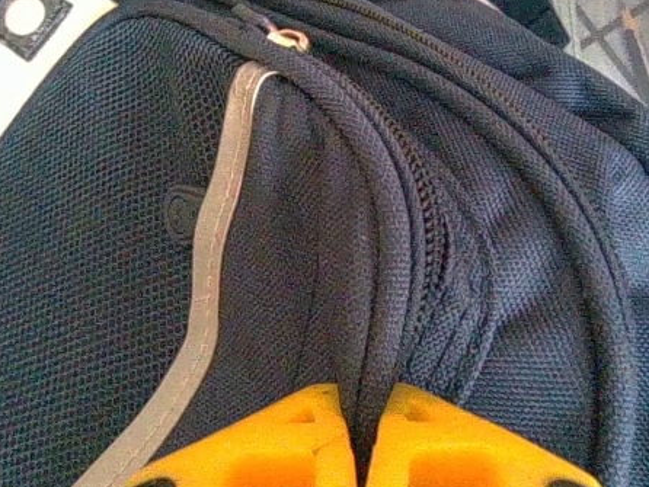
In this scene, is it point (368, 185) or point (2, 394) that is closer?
point (368, 185)

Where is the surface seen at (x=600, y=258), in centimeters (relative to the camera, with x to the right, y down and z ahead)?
(6.0, 0.3, 12.3)

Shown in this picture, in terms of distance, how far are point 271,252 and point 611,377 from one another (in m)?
0.076

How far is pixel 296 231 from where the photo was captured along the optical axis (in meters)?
0.122

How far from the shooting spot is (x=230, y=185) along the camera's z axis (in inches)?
5.10

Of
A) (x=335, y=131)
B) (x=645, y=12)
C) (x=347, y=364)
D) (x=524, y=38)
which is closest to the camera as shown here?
(x=347, y=364)

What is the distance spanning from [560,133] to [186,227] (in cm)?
9.9

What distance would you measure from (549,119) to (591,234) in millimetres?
41

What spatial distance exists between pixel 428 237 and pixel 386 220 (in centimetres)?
1.0

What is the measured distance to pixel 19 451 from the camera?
0.437 feet

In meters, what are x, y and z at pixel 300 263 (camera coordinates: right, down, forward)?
(-0.005, 0.004, 0.121)

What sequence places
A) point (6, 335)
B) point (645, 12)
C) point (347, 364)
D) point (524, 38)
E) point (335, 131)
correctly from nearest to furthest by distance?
point (347, 364) → point (335, 131) → point (6, 335) → point (524, 38) → point (645, 12)

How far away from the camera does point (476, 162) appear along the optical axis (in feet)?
0.440

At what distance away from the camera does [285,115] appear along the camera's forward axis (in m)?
0.126

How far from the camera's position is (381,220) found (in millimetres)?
102

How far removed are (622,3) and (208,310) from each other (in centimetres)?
24.0

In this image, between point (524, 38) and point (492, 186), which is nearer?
point (492, 186)

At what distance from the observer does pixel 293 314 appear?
0.120 metres

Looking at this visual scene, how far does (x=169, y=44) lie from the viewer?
0.465ft

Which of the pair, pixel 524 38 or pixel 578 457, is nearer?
pixel 578 457

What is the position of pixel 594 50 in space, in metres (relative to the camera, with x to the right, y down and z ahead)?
(0.122, -0.088, 0.251)

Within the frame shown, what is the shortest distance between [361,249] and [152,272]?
58 mm

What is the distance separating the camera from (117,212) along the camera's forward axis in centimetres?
14.1
